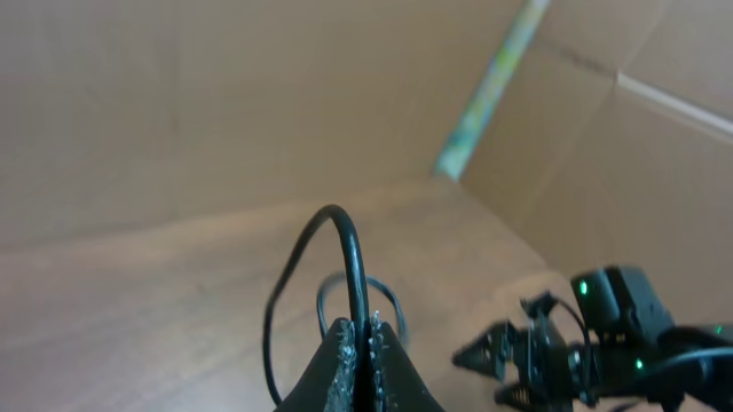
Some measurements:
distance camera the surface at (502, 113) 943 mm.
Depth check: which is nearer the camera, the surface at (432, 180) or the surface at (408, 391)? The surface at (408, 391).
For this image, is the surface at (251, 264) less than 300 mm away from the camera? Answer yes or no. No.
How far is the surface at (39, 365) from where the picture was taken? 420 mm.
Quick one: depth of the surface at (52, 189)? 500 mm.
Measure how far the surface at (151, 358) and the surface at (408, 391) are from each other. 515 mm.
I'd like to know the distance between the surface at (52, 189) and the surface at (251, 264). 290 mm.
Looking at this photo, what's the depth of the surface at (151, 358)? 463 mm.
